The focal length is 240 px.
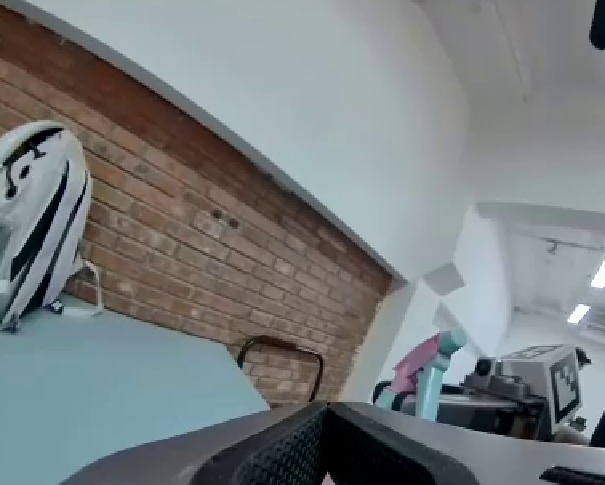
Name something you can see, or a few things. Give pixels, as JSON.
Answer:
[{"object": "bottle", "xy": [426, 356]}]

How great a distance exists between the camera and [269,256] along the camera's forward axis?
98.7cm

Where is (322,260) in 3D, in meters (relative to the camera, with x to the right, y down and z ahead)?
(0.096, 0.083, 1.159)

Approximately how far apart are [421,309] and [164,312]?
1.457m

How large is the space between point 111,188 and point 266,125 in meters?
0.523

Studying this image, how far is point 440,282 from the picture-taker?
144.7 cm

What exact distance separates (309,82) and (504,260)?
3.829 meters

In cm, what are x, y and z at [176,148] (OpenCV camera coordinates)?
(-41.2, -32.0, 75.3)

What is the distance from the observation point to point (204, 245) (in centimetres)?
83.2

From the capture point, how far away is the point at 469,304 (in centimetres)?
215.6

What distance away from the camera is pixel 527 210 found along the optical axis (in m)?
1.222

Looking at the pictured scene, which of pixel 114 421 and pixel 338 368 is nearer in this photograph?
pixel 114 421

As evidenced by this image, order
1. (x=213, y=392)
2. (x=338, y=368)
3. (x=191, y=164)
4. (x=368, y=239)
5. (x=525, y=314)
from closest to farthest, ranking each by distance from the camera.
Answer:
(x=213, y=392)
(x=191, y=164)
(x=368, y=239)
(x=338, y=368)
(x=525, y=314)

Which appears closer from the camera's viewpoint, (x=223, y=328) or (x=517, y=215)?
(x=223, y=328)

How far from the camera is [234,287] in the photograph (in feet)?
2.969

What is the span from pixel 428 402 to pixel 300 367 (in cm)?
114.7

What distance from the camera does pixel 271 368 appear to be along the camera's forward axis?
102.9 centimetres

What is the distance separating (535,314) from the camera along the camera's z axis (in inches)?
159.45
